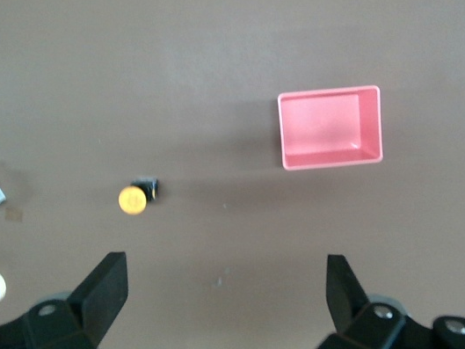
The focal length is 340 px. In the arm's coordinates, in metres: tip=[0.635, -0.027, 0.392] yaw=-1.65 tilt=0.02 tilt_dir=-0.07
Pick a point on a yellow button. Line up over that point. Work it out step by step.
Yellow button: pixel (132, 199)
Spot straight below the gripper: (243, 153)
Error right in the picture ≈ -0.159 m
Error up in the picture ≈ -0.055 m
Picture right, in the arm's axes = (cos(yaw), sin(yaw)) = (cos(-1.65), sin(-1.65)) = (-0.079, -0.997)
Picture up, in the arm's axes = (-sin(yaw), cos(yaw)) = (0.997, -0.079)
Move = error right × picture right + error up × picture up = -0.159 × (-0.079, -0.997) + (-0.055) × (0.997, -0.079) = (-0.042, 0.163) m
Target = tip + move = (0.635, -0.027) + (-0.042, 0.163) = (0.593, 0.136) m
Distance to move = √((-0.042)² + 0.163²) = 0.168 m
Lined up before moving (within 0.02 m)? 0.168 ≥ 0.02, so no
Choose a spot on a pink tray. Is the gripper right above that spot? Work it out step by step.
Pink tray: pixel (330, 127)
Spot straight below the gripper: (243, 153)
Error right in the picture ≈ 0.139 m
Error up in the picture ≈ 0.041 m
Picture right, in the arm's axes = (cos(yaw), sin(yaw)) = (cos(-1.65), sin(-1.65)) = (-0.079, -0.997)
Picture up, in the arm's axes = (-sin(yaw), cos(yaw)) = (0.997, -0.079)
Move = error right × picture right + error up × picture up = 0.139 × (-0.079, -0.997) + 0.041 × (0.997, -0.079) = (0.030, -0.142) m
Target = tip + move = (0.635, -0.027) + (0.030, -0.142) = (0.665, -0.169) m
Distance to move = √(0.030² + (-0.142)²) = 0.145 m
Lined up (within 0.02 m)? 0.145 ≥ 0.02, so no
